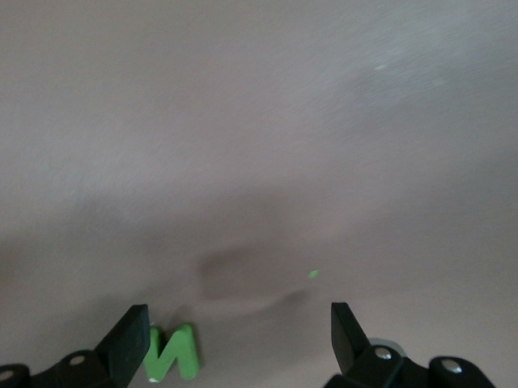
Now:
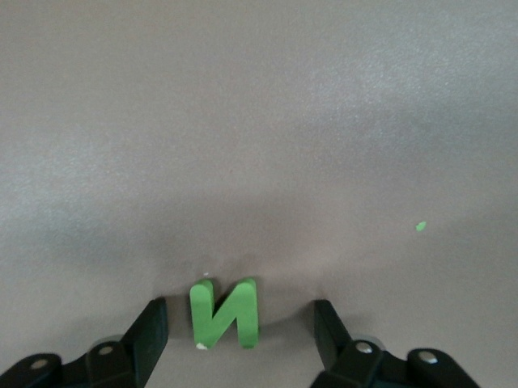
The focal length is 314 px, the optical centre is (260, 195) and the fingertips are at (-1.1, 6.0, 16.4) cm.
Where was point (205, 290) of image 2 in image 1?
[150, 339]
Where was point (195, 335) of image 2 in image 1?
[147, 372]
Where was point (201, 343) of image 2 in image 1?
[153, 378]
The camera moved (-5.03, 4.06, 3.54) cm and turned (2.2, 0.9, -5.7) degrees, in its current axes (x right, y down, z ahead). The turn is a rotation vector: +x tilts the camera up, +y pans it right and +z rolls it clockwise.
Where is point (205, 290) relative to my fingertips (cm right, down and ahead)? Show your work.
Same point in image 1: (150, 339)
Lens distortion: small
Without the rotation = (150, 339) rotated by (-2.2, -0.9, 5.7) degrees = (128, 342)
Shift in x = 128 - 205 = -77 px
Pixels from centre = 128 - 260 = -132 px
Depth = (focal length × move right - pixels from centre × move ahead) / shift = (314 × (-5.03) - (-132) × 3.54) / (-77) = (-1579.42 - (-467.28)) / (-77) = -1112.14 / (-77) = 14.4 cm
Right of the camera = (x - centre x) × depth / focal length = (205 - 260) × 14.4 / 314 = -2.5 cm
Down from the camera = (y - centre y) × depth / focal length = (290 - 195) × 14.4 / 314 = 4.4 cm
From the fingertips = (right, down, depth) - fingertips = (-2.5, 4.4, 14.4) - (-1.1, 6.0, 16.4) = (-1.4, -1.6, -2.0) cm
Between the fingers? no
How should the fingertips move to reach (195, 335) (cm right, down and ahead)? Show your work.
Same point in image 1: (147, 372)
Lens distortion: small
Without the rotation = (147, 372) rotated by (-2.2, -0.9, 5.7) degrees = (121, 377)
Shift in x = 121 - 195 = -74 px
Pixels from centre = 121 - 260 = -139 px
Depth = (focal length × move right - pixels from centre × move ahead) / shift = (314 × (-5.03) - (-139) × 3.54) / (-74) = (-1579.42 - (-492.06)) / (-74) = -1087.36 / (-74) = 14.7 cm
Right of the camera = (x - centre x) × depth / focal length = (195 - 260) × 14.7 / 314 = -3.0 cm
Down from the camera = (y - centre y) × depth / focal length = (335 - 195) × 14.7 / 314 = 6.6 cm
From the fingertips = (right, down, depth) - fingertips = (-3.0, 6.6, 14.7) - (-1.1, 6.0, 16.4) = (-1.9, 0.6, -1.7) cm
Between the fingers? maybe
